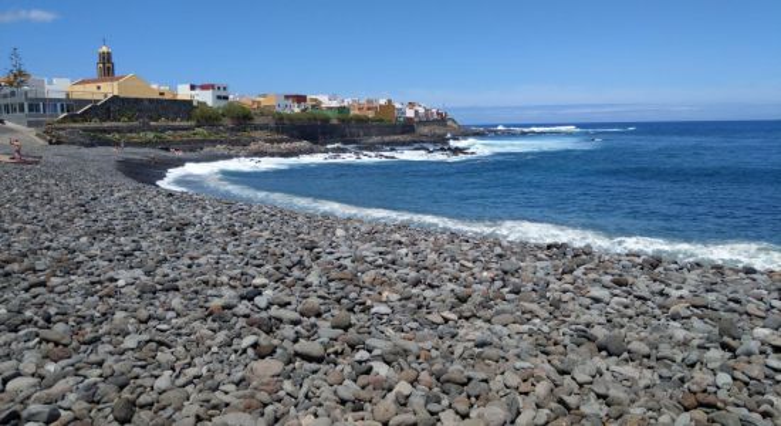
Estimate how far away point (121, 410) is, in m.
4.293
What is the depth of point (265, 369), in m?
5.031
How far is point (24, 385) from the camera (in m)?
4.543
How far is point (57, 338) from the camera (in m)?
5.301
